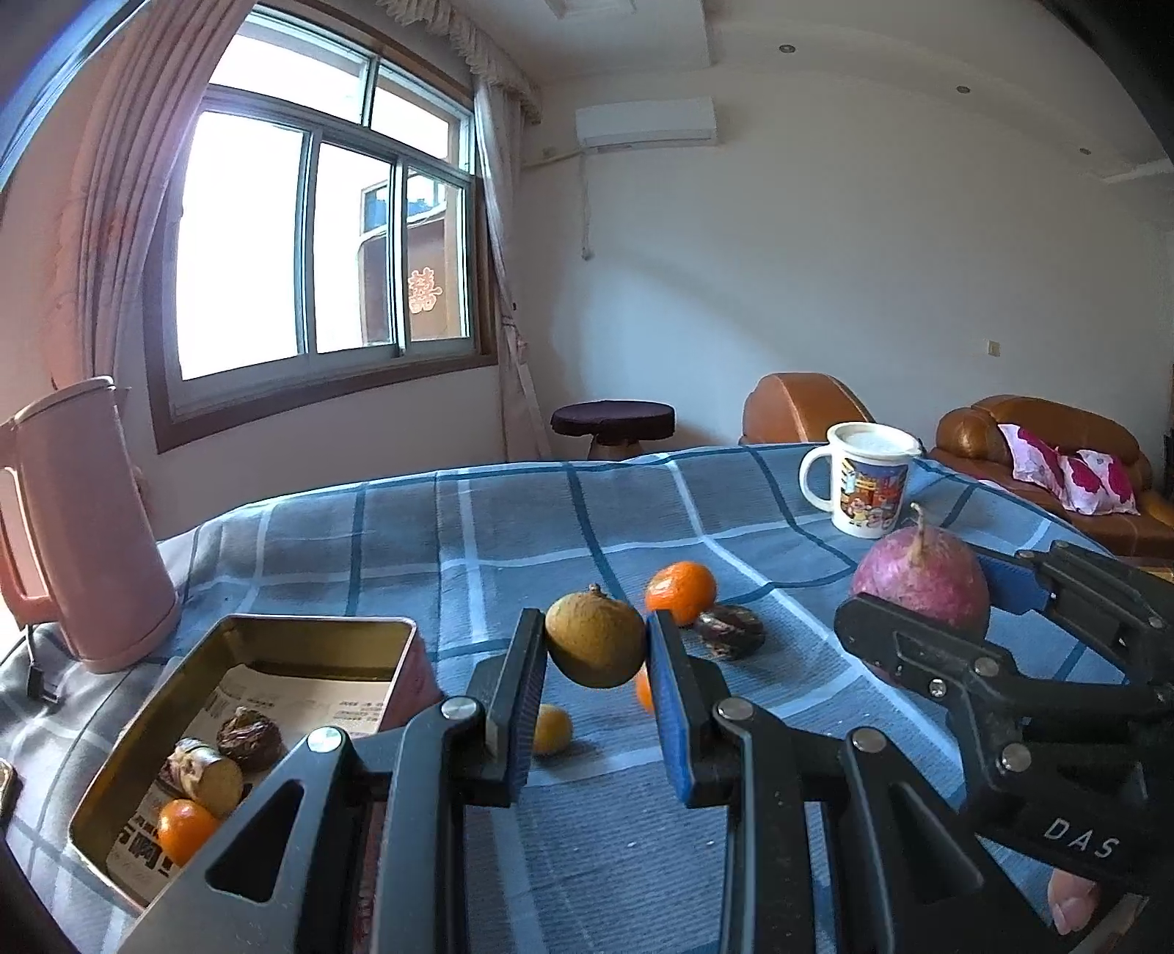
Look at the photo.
which one closer to camera, the dark wrinkled fruit seen at <731, 632> or the round yellow-brown fruit seen at <596, 641>?
The closer one is the round yellow-brown fruit.
Estimate depth: the open rectangular metal tin. Answer in cm.
The open rectangular metal tin sits about 22 cm away.
Please compute the straight-line distance between the dark wrinkled fruit seen at <731, 632> and the blue checked cloth seen at <514, 529>. Answer in cm.
The distance is about 22 cm.
Next, the distance between the open rectangular metal tin seen at <243, 639> and the orange mandarin seen at <681, 591>. Answer in cm.
Close to 29 cm.
